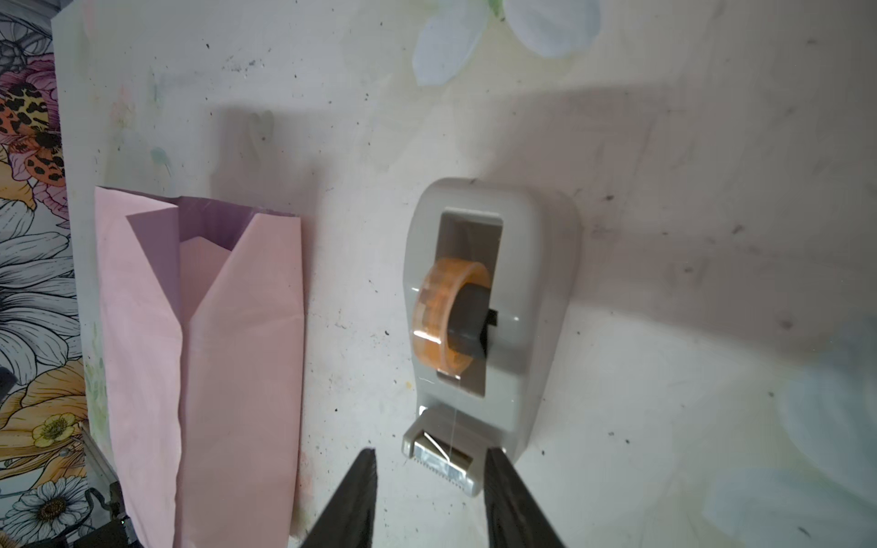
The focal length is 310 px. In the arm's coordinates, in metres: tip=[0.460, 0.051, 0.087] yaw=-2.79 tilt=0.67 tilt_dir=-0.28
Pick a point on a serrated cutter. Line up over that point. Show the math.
Serrated cutter: at (441, 462)
Going straight down, the gripper lands at: (477, 412)
Error right in the picture ≈ -0.010 m
Error up in the picture ≈ -0.019 m
Picture right, in the arm's axes = (cos(yaw), sin(yaw)) = (cos(-2.79), sin(-2.79)) = (-0.939, -0.344)
Picture up, in the arm's axes = (-sin(yaw), cos(yaw)) = (0.344, -0.939)
Move = error right × picture right + error up × picture up = -0.010 × (-0.939, -0.344) + (-0.019) × (0.344, -0.939) = (0.003, 0.021) m
Goal = tip + move = (0.460, 0.051) + (0.003, 0.021) = (0.463, 0.072) m
Distance to move = √(0.003² + 0.021²) = 0.021 m
Already lined up (within 0.02 m)? 0.021 ≥ 0.02, so no
